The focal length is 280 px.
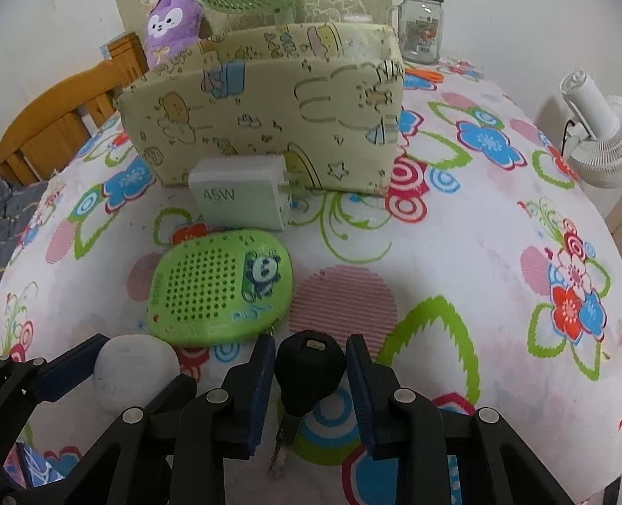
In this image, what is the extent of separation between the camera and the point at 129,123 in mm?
163

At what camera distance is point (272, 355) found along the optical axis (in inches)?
4.24

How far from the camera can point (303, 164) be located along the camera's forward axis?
17.8cm

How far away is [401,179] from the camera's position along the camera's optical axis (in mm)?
205

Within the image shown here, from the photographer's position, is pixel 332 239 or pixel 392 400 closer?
pixel 392 400

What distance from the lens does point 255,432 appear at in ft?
0.223

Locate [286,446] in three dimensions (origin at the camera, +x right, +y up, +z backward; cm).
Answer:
(-1.1, -8.5, -10.3)

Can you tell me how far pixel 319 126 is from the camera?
0.498 ft

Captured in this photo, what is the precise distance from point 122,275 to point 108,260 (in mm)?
28

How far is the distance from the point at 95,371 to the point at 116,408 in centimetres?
2.5

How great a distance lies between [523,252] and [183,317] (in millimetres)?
226

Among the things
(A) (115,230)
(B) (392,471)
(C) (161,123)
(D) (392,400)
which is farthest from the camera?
(A) (115,230)

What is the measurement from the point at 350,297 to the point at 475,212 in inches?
4.61

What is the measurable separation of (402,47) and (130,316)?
0.541m

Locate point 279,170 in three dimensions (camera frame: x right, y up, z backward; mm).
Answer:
(-18, 48, -158)

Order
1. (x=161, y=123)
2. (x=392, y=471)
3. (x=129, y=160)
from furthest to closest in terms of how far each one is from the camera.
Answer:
(x=129, y=160), (x=161, y=123), (x=392, y=471)

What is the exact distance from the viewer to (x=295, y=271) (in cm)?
16.5

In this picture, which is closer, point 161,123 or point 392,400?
point 392,400

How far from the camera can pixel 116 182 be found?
9.87 inches

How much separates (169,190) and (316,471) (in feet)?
0.778

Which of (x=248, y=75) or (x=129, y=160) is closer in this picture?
(x=248, y=75)

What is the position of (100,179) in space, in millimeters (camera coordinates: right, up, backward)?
(-253, 93, -263)

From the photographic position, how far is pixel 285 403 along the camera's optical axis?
0.111 m
